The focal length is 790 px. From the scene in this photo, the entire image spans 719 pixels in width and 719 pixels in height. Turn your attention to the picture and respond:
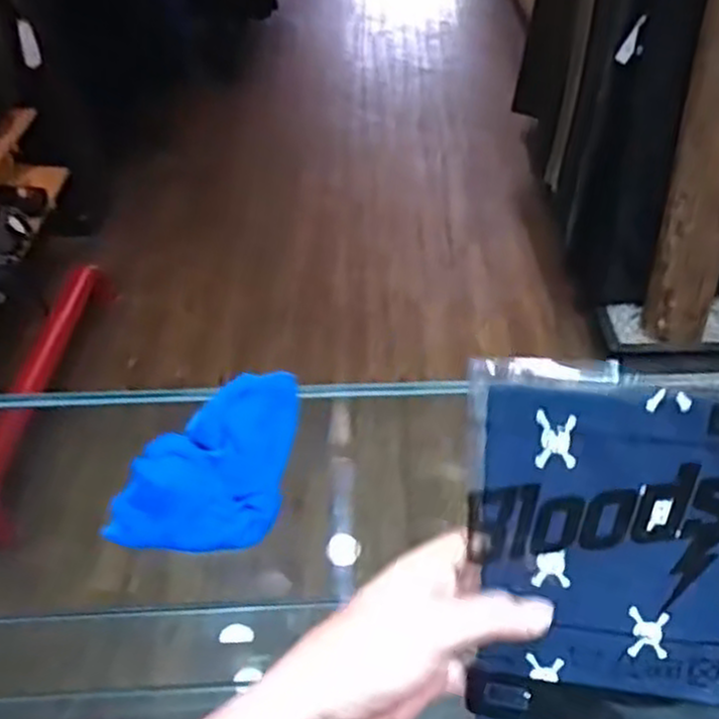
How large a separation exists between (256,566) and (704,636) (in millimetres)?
2161

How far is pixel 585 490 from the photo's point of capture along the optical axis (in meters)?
0.389

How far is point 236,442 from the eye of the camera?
707 millimetres

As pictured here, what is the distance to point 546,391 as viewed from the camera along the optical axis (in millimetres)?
389

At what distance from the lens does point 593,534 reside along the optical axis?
0.385 m

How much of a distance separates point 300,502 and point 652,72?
1745 mm

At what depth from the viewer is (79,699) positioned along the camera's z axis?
4.550ft

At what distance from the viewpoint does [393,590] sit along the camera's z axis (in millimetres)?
387

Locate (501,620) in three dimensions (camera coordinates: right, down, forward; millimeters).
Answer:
(71, 131, 366)

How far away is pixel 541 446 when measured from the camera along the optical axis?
1.280 ft

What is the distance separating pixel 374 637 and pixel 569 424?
0.142 metres

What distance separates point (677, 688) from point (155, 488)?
17.32 inches

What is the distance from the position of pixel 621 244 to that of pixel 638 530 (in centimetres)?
260.0

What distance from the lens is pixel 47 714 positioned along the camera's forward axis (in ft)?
4.444

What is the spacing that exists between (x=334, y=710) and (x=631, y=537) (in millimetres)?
172

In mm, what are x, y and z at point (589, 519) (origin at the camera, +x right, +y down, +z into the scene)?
(119, 84, 385)

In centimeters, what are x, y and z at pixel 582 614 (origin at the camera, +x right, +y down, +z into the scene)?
(12.0, 13.8, 39.2)

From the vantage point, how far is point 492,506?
1.331ft
